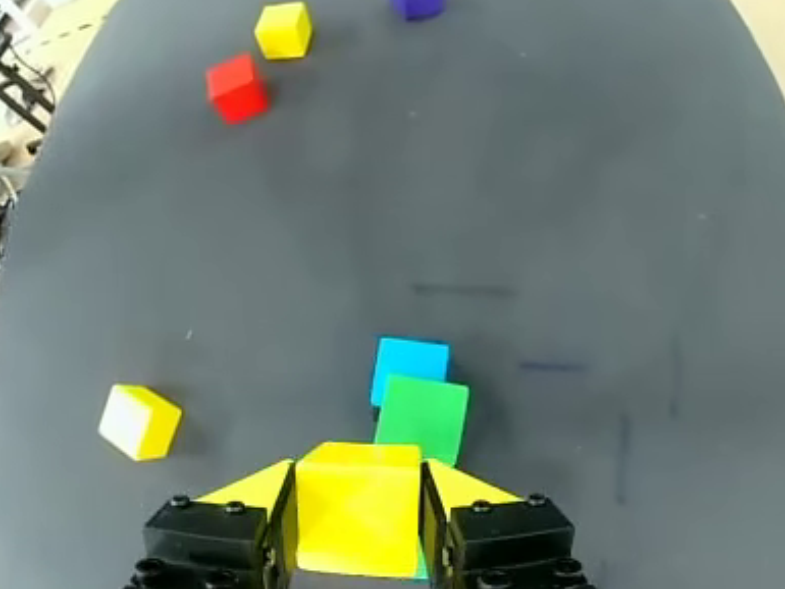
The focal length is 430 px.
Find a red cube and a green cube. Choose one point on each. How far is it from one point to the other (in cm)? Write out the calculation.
Red cube: at (235, 90), depth ≈ 23.3 cm
Green cube: at (423, 410), depth ≈ 14.9 cm
Difference across the image ≈ 19.9 cm
Depth difference = 23.3 - 14.9 = 8.4 cm
Straight-line distance = √(difference across the image² + depth difference²) = √(19.9² + 8.4²) = 21.6 cm
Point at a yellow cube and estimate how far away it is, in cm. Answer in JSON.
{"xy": [286, 23], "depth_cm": 23.9}
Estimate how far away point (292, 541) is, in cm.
9.0
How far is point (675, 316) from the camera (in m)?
0.198
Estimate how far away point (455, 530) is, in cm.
7.1
